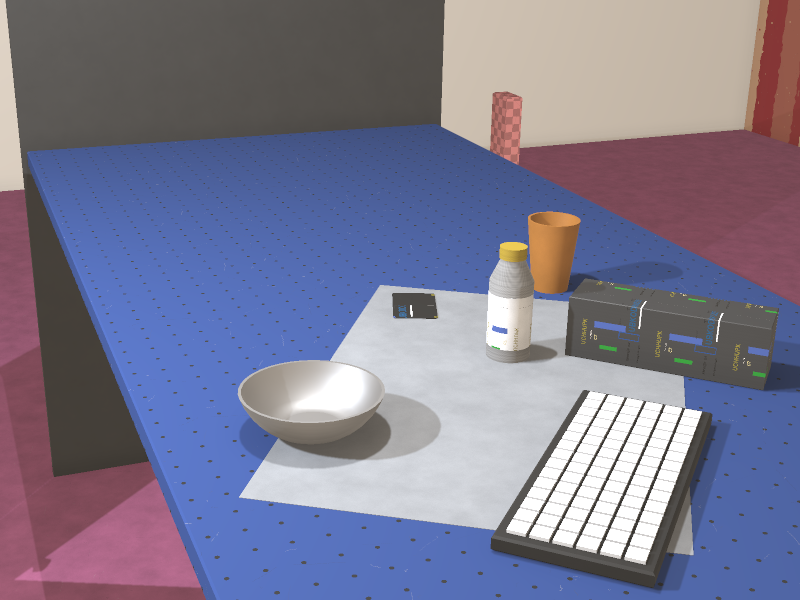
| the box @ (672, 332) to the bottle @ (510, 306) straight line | 0.17m |
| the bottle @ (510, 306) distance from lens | 1.24m |
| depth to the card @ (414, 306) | 1.42m |
